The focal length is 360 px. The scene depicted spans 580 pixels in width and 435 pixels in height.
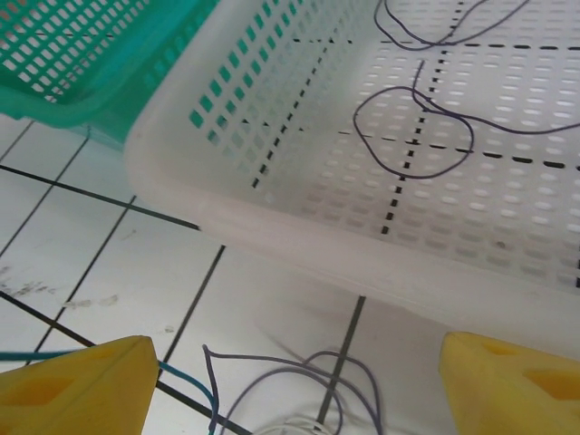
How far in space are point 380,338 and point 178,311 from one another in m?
0.127

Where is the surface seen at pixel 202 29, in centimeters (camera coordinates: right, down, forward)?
(-4.5, -10.0, 18.5)

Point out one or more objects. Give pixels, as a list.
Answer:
- dark cable (299, 365)

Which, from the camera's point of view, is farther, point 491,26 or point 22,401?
point 491,26

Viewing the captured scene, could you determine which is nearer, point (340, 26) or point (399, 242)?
point (399, 242)

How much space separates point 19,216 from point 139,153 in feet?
0.818

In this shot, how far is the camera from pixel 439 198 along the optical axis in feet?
0.703

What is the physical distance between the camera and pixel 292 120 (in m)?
0.275

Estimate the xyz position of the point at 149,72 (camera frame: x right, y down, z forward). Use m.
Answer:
(-0.076, -0.081, 0.192)

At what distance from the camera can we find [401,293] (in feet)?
0.319

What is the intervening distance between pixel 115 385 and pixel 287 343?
0.137 meters

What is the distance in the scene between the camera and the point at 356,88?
0.899 feet

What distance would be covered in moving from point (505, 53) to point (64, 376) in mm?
307

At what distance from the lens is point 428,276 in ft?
0.312

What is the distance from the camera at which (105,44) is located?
389mm

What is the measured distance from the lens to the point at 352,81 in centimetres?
27.8

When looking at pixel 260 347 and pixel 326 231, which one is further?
pixel 260 347

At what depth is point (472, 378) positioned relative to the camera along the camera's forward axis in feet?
0.257
